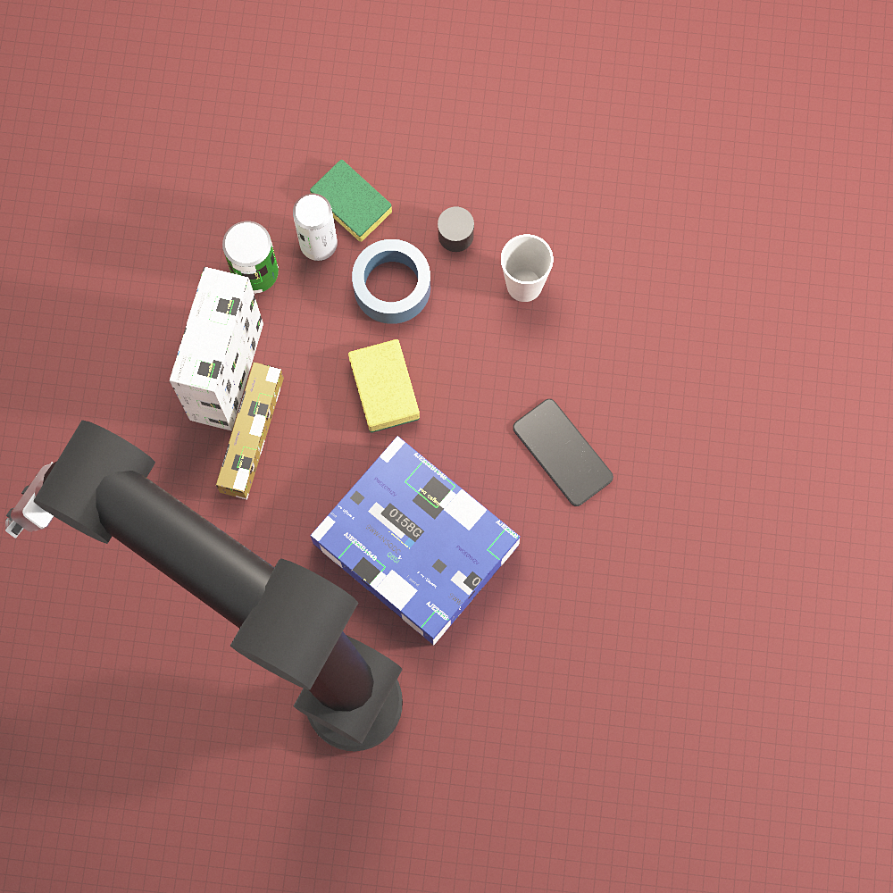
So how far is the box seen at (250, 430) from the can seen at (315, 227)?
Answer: approx. 1.0 feet
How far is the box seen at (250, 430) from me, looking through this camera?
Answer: approx. 9.0 feet
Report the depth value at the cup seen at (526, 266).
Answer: approx. 9.3 feet
